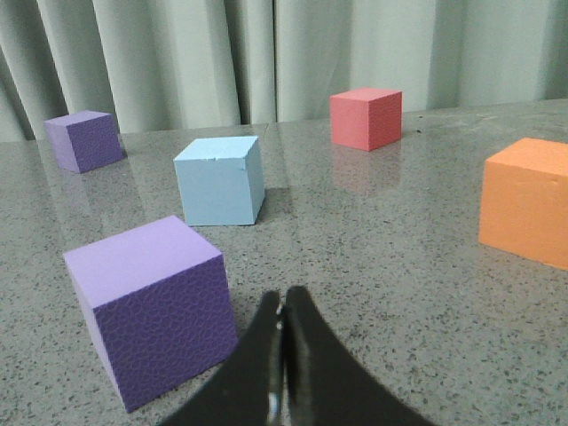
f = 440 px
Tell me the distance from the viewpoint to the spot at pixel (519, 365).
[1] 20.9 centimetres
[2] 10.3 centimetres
[1] 20.9 centimetres
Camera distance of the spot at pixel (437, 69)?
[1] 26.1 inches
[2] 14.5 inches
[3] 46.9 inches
[1] 26.1 inches
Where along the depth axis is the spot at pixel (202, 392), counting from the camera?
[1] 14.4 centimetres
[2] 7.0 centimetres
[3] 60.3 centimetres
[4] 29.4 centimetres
[2] 7.0 centimetres
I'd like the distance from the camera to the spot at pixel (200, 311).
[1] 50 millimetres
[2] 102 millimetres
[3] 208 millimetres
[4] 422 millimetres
[3] 208 millimetres
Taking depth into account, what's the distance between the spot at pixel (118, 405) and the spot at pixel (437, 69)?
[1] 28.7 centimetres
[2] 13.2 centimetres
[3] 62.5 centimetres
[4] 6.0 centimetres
[3] 62.5 centimetres
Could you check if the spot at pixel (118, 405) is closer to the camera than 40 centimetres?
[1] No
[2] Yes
[2] Yes
